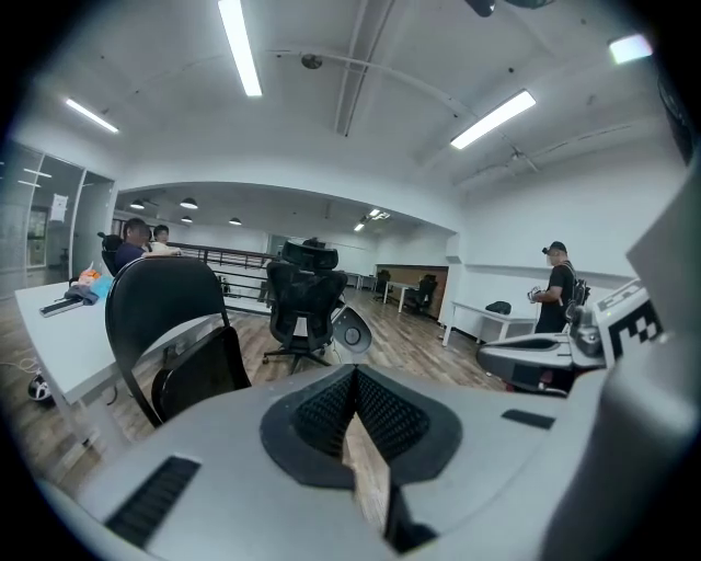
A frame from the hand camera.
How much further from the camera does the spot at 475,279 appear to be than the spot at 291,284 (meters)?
1.92 metres
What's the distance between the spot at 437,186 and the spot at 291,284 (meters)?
3.67 metres
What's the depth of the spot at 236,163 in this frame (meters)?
2.39 metres
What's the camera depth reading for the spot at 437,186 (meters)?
3.07 metres
